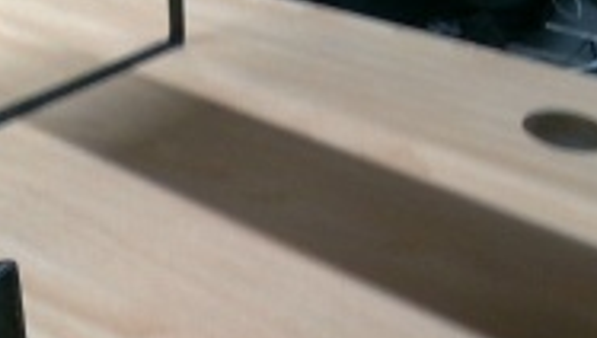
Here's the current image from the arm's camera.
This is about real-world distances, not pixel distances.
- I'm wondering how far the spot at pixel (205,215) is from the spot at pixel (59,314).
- 2.5 in
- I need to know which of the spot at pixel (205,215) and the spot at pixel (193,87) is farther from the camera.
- the spot at pixel (193,87)
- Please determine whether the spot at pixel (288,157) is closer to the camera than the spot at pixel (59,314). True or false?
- false
